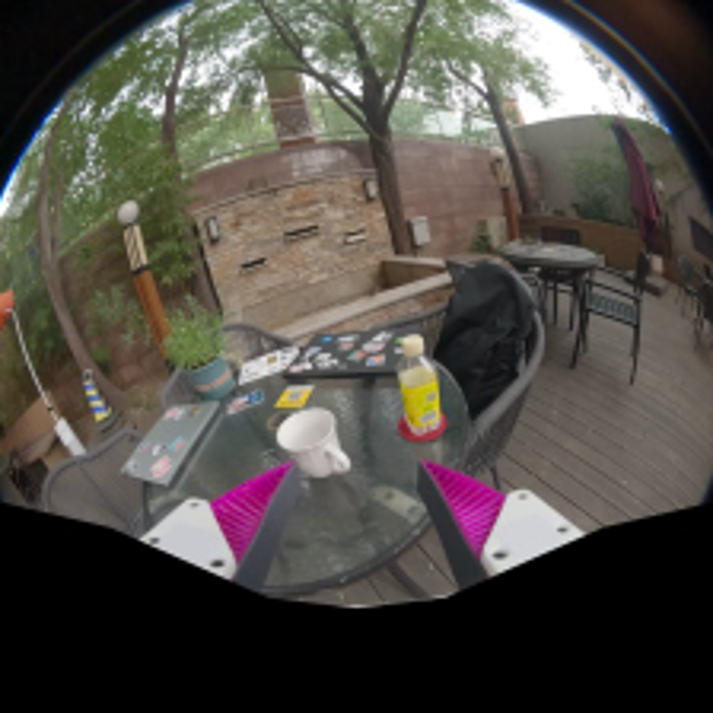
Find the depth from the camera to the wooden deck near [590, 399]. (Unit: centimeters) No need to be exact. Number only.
133
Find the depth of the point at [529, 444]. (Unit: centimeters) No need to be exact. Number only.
122
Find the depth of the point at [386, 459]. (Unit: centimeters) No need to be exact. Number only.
46
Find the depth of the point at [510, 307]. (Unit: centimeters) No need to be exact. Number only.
69
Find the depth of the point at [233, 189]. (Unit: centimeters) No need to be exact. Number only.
279
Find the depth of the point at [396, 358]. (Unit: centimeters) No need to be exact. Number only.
71
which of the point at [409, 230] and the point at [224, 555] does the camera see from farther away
point at [409, 230]
